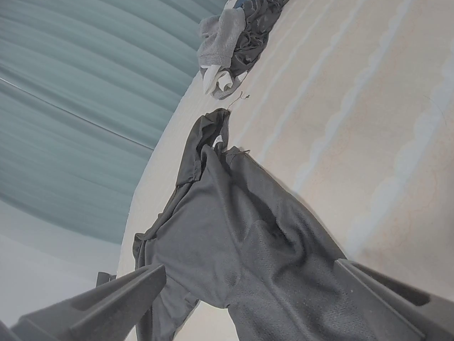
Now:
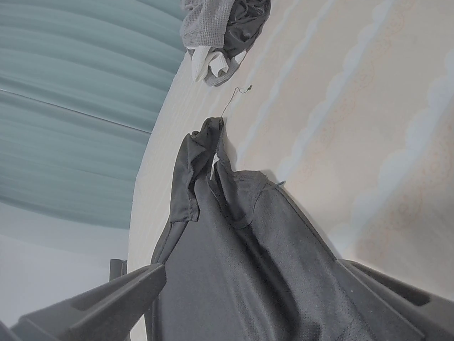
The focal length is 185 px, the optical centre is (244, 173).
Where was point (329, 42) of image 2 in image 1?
[303, 61]
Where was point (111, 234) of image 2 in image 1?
[102, 247]
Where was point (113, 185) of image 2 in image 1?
[109, 197]
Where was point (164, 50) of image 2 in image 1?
[173, 73]
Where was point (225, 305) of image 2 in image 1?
[219, 257]
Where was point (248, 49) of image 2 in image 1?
[248, 71]
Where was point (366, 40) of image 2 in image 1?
[325, 57]
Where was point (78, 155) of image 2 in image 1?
[79, 163]
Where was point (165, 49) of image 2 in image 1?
[174, 71]
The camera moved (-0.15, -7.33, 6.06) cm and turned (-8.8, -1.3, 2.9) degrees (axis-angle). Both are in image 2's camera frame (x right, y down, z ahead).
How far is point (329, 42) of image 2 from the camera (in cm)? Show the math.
Match in image 1: (303, 61)
Lens distortion: too large to triangulate
Estimated depth ≈ 14.8 cm
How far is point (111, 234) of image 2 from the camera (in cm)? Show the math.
Match in image 1: (102, 247)
Lens distortion: too large to triangulate
Estimated depth ≈ 219.0 cm
